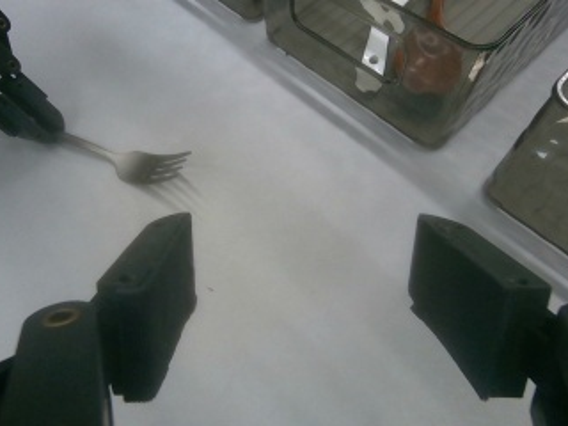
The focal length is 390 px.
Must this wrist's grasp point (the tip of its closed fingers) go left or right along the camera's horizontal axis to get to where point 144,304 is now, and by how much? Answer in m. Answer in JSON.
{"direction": "left", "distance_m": 0.028}

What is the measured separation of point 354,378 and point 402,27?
168mm

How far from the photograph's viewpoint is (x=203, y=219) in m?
0.223

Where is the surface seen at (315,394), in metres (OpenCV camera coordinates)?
(0.014, 0.085, 0.180)

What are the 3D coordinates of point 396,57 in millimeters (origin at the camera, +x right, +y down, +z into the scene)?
(58, -80, 202)

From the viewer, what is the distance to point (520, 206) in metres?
0.203

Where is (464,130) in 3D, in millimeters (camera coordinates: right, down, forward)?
(110, -51, 240)

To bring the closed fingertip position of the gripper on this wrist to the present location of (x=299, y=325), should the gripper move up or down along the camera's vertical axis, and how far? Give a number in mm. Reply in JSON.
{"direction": "down", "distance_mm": 50}

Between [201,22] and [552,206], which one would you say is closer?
[552,206]

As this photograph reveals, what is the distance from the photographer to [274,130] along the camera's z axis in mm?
248

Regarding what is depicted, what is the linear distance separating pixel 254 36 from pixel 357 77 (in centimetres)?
9.9

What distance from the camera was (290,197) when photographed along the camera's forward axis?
8.92 inches

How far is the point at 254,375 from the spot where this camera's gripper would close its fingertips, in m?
0.103

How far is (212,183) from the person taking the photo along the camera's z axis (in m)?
0.234

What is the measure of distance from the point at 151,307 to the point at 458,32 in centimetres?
29.1

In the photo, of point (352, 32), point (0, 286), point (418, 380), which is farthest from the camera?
point (352, 32)

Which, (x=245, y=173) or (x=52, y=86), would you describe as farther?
(x=52, y=86)

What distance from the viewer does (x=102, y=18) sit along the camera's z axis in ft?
1.008

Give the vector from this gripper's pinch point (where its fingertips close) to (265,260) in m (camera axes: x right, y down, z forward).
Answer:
(-0.014, 0.019, 0.098)

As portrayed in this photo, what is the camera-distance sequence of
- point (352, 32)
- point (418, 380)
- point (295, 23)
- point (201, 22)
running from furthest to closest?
point (201, 22)
point (352, 32)
point (295, 23)
point (418, 380)

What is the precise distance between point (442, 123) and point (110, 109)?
0.704ft

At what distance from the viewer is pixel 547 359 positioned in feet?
0.219

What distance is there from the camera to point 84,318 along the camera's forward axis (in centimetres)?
6.3

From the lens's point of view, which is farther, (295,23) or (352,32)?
(352,32)

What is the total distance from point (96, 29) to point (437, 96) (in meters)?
0.265

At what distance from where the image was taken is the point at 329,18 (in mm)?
287

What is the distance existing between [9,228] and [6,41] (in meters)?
0.111
